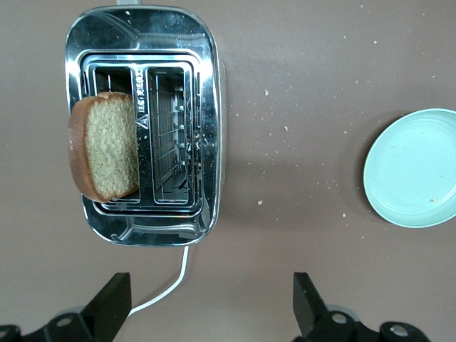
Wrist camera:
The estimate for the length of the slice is 0.10 m.
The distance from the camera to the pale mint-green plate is 0.46 m.
